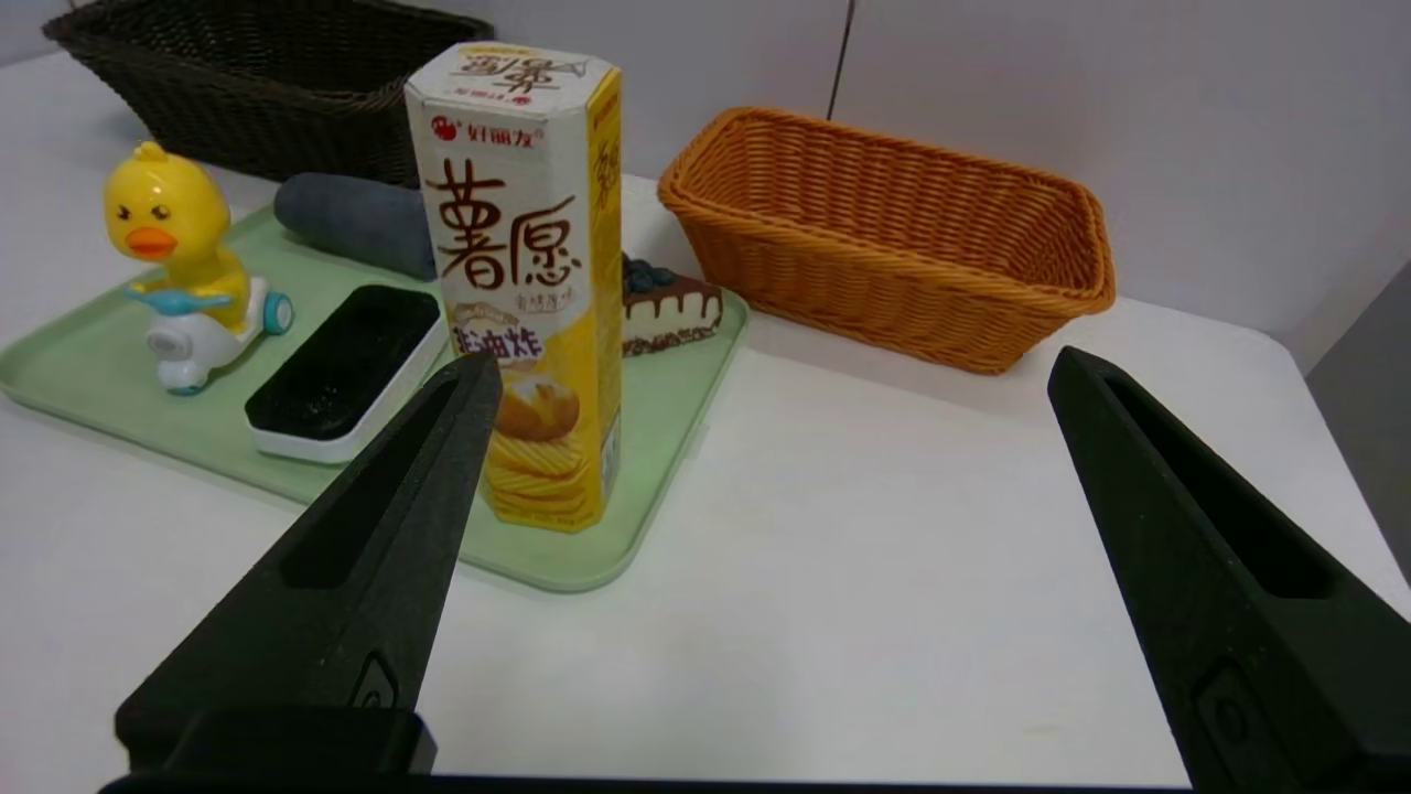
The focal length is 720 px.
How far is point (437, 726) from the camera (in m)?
0.286
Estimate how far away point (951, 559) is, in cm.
37.4
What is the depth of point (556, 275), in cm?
25.2
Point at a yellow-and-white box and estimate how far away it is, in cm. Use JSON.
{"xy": [512, 106], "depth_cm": 21.5}
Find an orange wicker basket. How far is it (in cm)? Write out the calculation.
Pixel: (948, 285)
Endpoints: (660, 187), (1114, 297)
Apparent span = sqrt((1114 - 660)^2 + (297 - 187)^2) = 467 px
True span ≈ 28.4 cm
Depth = focal length * true span / apparent span = 720 * 28.4 / 467 = 43.8 cm
